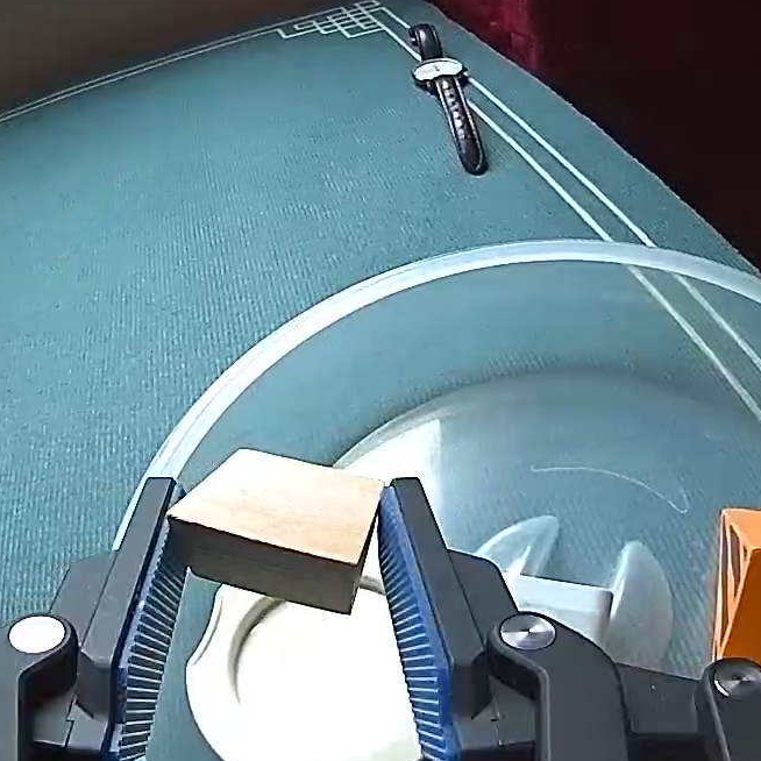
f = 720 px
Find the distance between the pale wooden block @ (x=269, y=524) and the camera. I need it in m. 0.111m
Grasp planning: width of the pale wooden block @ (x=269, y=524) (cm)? 3.1cm
